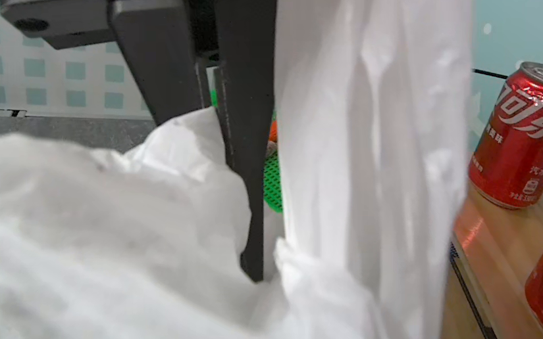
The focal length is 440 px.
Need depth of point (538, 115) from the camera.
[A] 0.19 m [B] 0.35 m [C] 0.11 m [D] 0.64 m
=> B
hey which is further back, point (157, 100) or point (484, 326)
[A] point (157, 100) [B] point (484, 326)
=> B
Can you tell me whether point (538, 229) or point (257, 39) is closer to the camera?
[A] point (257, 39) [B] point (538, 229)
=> A
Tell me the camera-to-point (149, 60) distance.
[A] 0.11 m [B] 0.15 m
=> A
